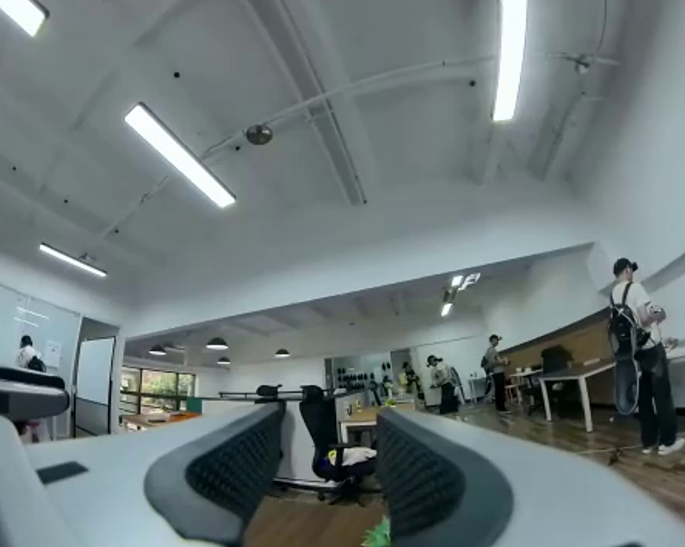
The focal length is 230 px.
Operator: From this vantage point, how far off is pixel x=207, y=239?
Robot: Approx. 378cm.
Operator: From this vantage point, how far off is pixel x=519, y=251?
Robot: Approx. 227cm.
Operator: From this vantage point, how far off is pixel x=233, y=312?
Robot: Approx. 309cm.
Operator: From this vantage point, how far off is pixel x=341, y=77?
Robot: Approx. 170cm.
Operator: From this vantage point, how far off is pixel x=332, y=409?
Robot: Approx. 218cm.
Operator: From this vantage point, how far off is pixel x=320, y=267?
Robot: Approx. 295cm.
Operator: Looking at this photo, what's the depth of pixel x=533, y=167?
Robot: Approx. 253cm.
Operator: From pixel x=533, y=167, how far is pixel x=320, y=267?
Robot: Approx. 318cm.
